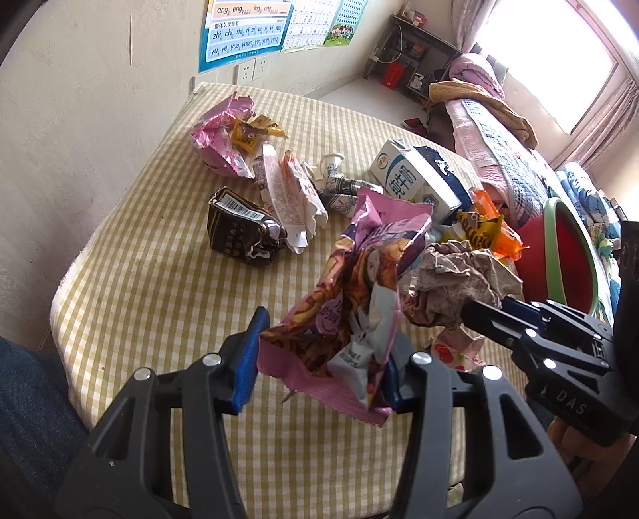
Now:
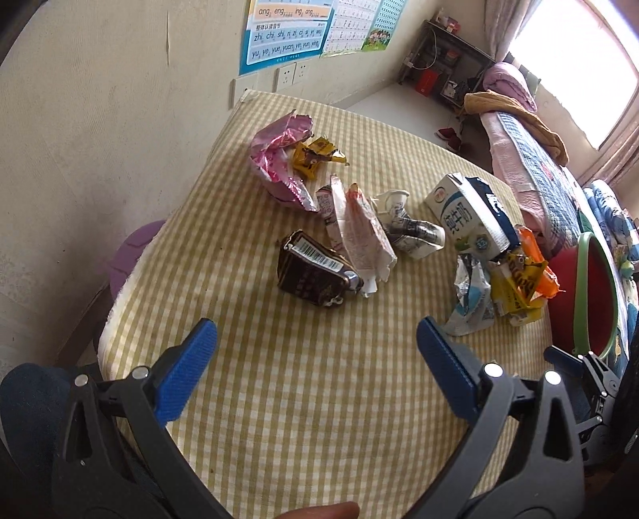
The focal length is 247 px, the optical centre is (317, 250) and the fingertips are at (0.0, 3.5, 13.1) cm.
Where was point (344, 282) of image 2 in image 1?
[261, 228]
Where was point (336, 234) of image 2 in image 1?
[268, 196]
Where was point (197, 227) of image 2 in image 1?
[142, 201]
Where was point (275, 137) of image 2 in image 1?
[215, 116]
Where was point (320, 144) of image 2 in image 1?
[260, 121]
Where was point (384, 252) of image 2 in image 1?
[309, 204]
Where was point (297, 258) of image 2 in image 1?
[222, 214]
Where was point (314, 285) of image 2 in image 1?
[242, 242]
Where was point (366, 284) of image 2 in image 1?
[294, 238]
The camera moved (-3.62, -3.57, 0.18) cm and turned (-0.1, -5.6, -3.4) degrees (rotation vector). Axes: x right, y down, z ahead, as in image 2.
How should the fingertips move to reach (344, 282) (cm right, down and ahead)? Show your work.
In image 1: (261, 228)
Lens distortion: small
With the camera's turn undone = (261, 228) rotated by (0.1, 5.6, 3.4) degrees = (287, 225)
Disparity in x = 287 − 344 = -57 px
Pixels from centre = 287 − 317 = -30 px
Depth = (focal length × move right − pixels from centre × move ahead) / disparity = (247 × (-3.62) − (-30) × 0.18) / (-57) = (-894.14 − (-5.4)) / (-57) = -888.74 / (-57) = 15.6 cm
Right of the camera = (x − centre x) × depth / focal length = (344 − 317) × 15.6 / 247 = 1.7 cm
Down from the camera = (y − centre y) × depth / focal length = (282 − 250) × 15.6 / 247 = 2.0 cm
Offset = (right, down, depth) − fingertips = (1.7, 2.0, 15.6) − (0.0, 3.5, 13.1) = (1.7, -1.5, 2.5) cm
Between the fingers? no
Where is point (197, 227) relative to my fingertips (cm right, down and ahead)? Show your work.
In image 1: (142, 201)
Lens distortion: too large to triangulate
Depth by eye ≈ 20.2 cm
Right of the camera ≈ -10.9 cm
Down from the camera ≈ -2.1 cm
Offset = (right, down, depth) − fingertips = (-10.9, -2.1, 20.2) − (0.0, 3.5, 13.1) = (-10.9, -5.6, 7.1) cm
Between the fingers? no
